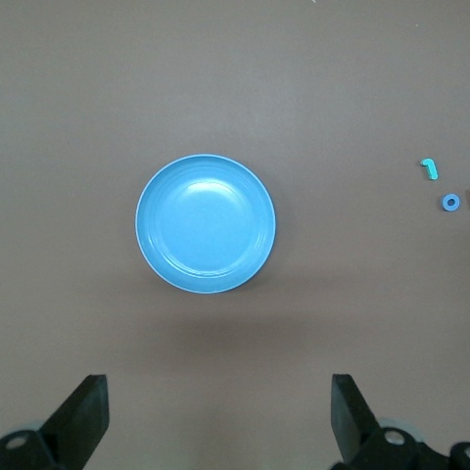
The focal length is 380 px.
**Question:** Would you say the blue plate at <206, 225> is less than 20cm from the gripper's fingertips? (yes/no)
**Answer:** no

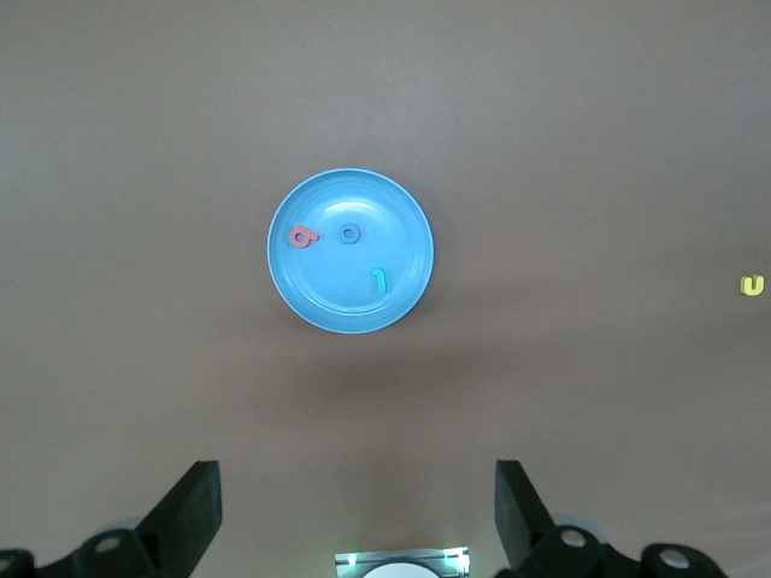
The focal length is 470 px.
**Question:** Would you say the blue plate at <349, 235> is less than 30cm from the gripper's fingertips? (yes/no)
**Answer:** no

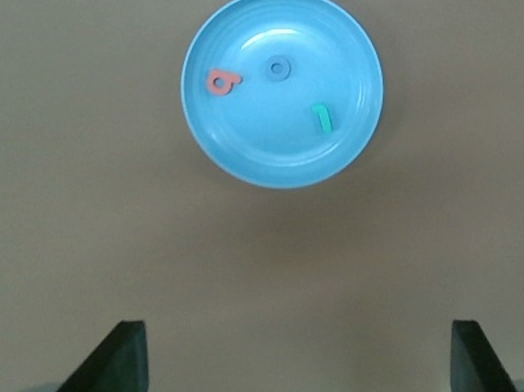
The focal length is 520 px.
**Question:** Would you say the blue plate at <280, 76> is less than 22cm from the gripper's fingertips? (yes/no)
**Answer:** no

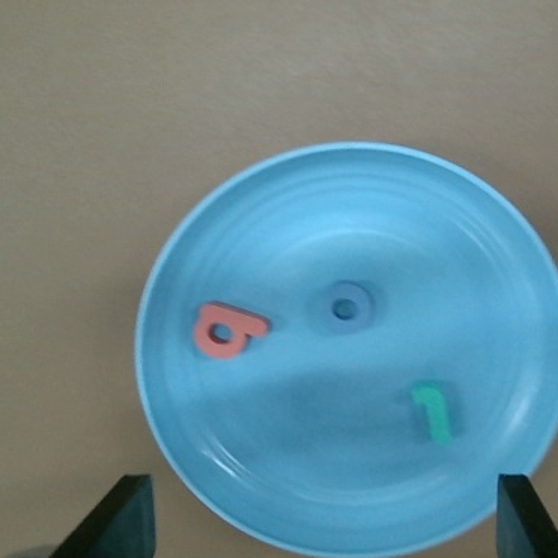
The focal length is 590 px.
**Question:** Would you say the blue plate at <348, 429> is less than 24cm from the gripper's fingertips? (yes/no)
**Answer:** yes

